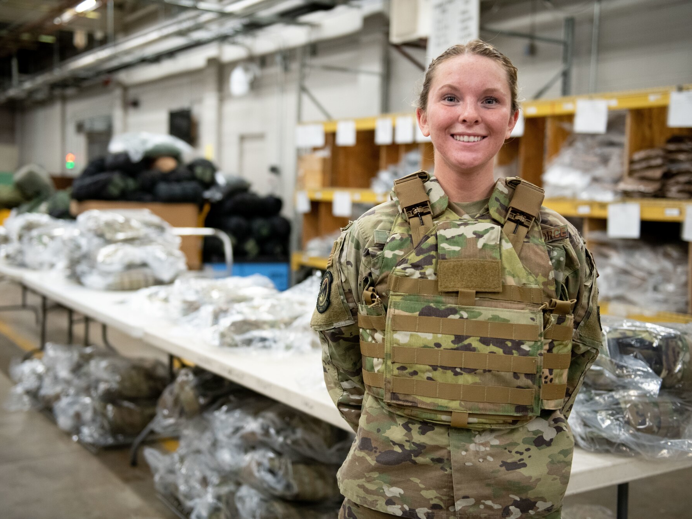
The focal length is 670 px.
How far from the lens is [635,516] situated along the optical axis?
2822 mm

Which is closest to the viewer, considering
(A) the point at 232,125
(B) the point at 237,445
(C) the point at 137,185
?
(B) the point at 237,445

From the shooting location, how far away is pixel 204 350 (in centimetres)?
248

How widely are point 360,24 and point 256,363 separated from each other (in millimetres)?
6072

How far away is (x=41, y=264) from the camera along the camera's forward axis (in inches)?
184

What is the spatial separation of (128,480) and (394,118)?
10.8 ft

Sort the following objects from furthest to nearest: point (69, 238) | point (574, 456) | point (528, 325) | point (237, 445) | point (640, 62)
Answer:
1. point (640, 62)
2. point (69, 238)
3. point (237, 445)
4. point (574, 456)
5. point (528, 325)

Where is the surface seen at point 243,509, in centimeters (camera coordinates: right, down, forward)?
(-36, 88, 237)

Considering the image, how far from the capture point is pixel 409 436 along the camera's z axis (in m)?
1.20

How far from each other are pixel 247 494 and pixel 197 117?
31.3ft

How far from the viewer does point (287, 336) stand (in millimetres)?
2507

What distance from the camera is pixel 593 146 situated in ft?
13.6

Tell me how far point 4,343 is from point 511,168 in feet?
15.3

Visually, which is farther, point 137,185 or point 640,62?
point 137,185

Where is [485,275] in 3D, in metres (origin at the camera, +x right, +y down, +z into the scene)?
(0.24, 0.03, 1.17)

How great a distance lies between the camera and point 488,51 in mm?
1217

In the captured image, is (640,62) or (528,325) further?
(640,62)

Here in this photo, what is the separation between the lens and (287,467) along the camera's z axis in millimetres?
2337

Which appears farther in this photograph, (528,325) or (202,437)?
(202,437)

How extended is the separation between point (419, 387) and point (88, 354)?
11.1 ft

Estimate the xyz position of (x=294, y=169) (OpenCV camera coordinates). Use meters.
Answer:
(-0.66, -1.15, 8.65)

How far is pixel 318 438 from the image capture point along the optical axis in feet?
7.84

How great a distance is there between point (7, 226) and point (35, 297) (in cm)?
310
